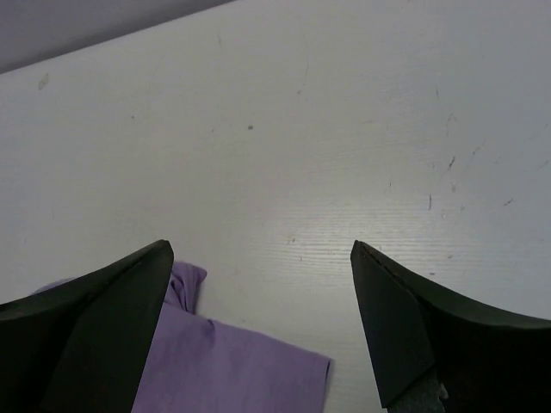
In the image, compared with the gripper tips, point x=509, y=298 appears lower.
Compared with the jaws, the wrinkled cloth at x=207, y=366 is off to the left.
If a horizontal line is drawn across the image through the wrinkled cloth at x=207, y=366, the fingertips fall above it.
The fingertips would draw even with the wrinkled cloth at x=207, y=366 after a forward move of 1.6 centimetres.
